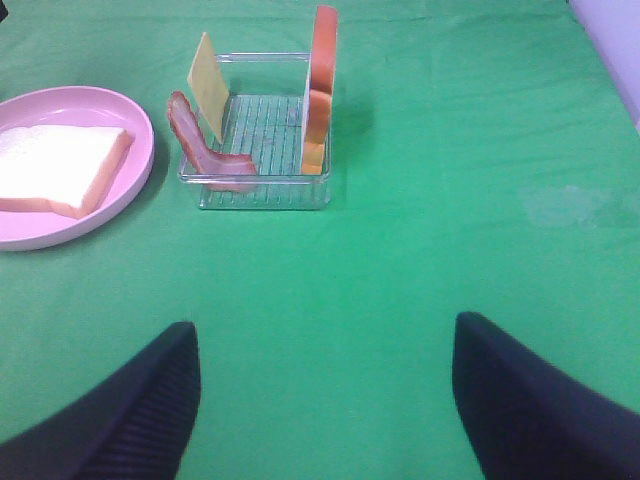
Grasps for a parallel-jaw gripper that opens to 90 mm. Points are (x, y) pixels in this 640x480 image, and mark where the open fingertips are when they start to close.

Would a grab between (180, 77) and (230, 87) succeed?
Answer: Yes

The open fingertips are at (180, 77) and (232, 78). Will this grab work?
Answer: Yes

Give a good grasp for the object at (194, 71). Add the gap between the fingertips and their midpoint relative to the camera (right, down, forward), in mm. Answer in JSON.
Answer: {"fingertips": [[184, 84], [226, 73]], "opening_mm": 44, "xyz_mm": [-116, -146, 510]}

